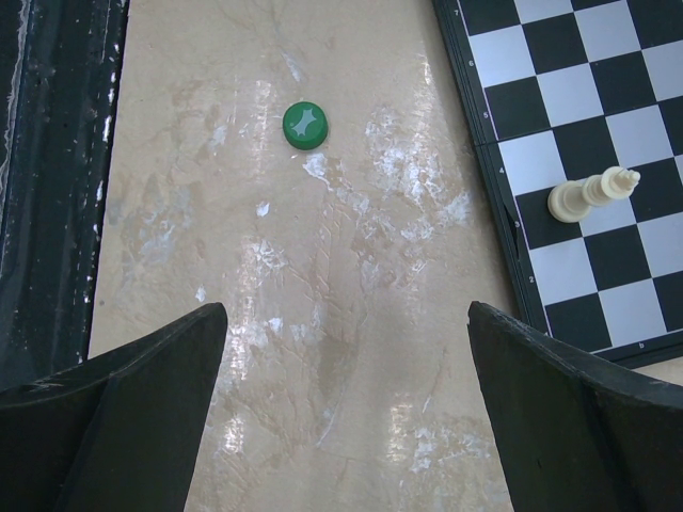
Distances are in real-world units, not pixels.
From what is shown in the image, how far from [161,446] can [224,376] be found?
7.19 inches

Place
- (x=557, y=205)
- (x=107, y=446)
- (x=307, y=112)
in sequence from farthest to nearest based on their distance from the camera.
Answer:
(x=307, y=112), (x=557, y=205), (x=107, y=446)

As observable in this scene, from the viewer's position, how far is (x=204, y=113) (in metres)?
0.287

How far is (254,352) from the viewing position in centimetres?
27.7

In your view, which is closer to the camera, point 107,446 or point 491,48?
point 107,446

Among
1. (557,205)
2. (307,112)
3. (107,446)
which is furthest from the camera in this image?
(307,112)

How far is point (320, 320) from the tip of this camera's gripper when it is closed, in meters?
0.132

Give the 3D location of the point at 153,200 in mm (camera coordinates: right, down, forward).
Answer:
(-133, -42, 283)

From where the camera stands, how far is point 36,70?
0.283 metres

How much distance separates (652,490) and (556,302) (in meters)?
0.214

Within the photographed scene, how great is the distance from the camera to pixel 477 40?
0.882 ft

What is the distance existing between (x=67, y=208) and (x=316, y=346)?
191 mm

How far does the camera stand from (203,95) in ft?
0.943

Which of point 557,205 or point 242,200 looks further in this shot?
point 242,200

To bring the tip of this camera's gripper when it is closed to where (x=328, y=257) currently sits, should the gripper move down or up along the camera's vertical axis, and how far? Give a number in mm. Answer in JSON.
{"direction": "up", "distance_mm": 21}

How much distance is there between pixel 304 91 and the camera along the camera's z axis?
11.33 inches

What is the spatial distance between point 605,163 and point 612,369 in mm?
223

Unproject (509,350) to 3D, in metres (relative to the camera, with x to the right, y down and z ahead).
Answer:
(0.042, 0.023, 0.111)

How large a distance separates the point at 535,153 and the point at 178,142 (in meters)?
0.236

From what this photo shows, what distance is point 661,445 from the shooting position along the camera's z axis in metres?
0.057

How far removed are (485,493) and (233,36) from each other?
0.352m

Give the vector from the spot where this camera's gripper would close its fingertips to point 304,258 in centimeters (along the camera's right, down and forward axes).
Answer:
(-2.9, -2.1, 13.1)

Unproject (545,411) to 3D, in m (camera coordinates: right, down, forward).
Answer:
(0.043, 0.032, 0.090)

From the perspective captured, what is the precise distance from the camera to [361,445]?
0.273 m

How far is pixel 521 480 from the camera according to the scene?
0.340 ft

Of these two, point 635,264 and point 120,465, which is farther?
point 635,264

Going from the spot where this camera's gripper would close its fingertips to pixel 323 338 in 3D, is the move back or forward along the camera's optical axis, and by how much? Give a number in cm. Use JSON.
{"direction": "forward", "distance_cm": 12.8}
